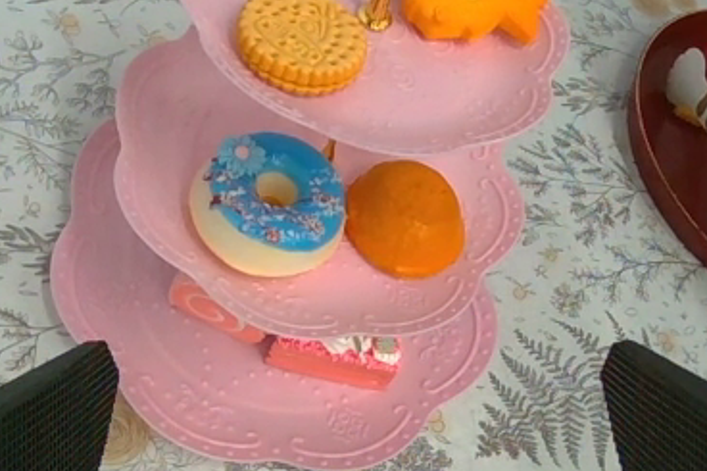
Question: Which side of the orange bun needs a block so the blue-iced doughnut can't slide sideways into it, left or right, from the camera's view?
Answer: left

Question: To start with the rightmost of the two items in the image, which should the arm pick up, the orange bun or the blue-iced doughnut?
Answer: the orange bun

